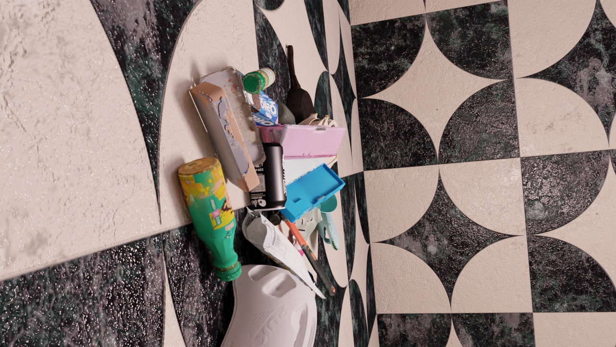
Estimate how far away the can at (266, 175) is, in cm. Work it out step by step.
Opposite edges: (268, 142), (267, 210)
Real span ≈ 15.0 cm
Span in the image = sqrt((268 - 267)^2 + (210 - 142)^2) = 68 px
Focal length ≈ 440 px
Depth = focal length * real span / span in the image = 440 * 15.0 / 68 = 97.1 cm
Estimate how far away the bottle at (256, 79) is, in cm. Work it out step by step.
Opposite edges: (243, 85), (275, 75)
Real span ≈ 6.7 cm
Span in the image = sqrt((275 - 243)^2 + (85 - 75)^2) = 34 px
Depth = focal length * real span / span in the image = 440 * 6.7 / 34 = 86.7 cm
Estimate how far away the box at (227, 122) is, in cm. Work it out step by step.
Opposite edges: (209, 74), (258, 185)
Real span ≈ 22.2 cm
Span in the image = sqrt((258 - 209)^2 + (185 - 74)^2) = 121 px
Depth = focal length * real span / span in the image = 440 * 22.2 / 121 = 80.7 cm
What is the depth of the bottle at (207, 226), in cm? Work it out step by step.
Opposite edges: (196, 159), (232, 280)
Real span ≈ 20.9 cm
Span in the image = sqrt((232 - 196)^2 + (280 - 159)^2) = 126 px
Depth = focal length * real span / span in the image = 440 * 20.9 / 126 = 73.0 cm
